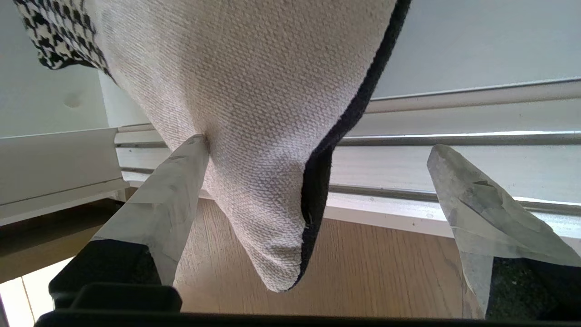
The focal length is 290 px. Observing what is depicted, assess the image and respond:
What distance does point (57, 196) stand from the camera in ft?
1.455

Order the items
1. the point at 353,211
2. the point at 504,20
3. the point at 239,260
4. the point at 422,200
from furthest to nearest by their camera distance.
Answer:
the point at 239,260 > the point at 353,211 > the point at 422,200 > the point at 504,20

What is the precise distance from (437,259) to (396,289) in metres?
0.065

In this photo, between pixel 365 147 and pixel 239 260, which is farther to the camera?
pixel 239 260

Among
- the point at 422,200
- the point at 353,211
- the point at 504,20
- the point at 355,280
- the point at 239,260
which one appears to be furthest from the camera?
the point at 239,260

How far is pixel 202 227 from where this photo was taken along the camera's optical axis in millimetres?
551

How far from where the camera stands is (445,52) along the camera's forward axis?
20.2 cm

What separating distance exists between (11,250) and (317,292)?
1.750 feet

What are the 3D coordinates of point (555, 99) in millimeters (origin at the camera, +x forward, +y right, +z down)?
(176, 161, -39)

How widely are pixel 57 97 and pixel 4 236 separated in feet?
0.991

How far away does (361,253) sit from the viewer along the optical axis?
0.359 metres

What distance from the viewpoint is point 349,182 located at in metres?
0.269

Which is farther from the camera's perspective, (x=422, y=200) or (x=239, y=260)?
(x=239, y=260)

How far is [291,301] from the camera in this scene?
17.60 inches

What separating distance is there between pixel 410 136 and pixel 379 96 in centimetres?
4.1

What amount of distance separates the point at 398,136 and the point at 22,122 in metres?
0.498

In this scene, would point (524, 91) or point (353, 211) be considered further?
point (353, 211)

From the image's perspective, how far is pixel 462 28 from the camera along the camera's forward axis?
7.55 inches

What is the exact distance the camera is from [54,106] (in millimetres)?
430

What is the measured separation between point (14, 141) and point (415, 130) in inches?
20.77

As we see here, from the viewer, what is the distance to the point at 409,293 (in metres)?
0.332

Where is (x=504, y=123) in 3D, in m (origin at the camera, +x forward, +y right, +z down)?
(0.193, 0.142, -0.027)

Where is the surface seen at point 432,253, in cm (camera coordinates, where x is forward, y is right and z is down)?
(30.9, 15.0, 9.5)
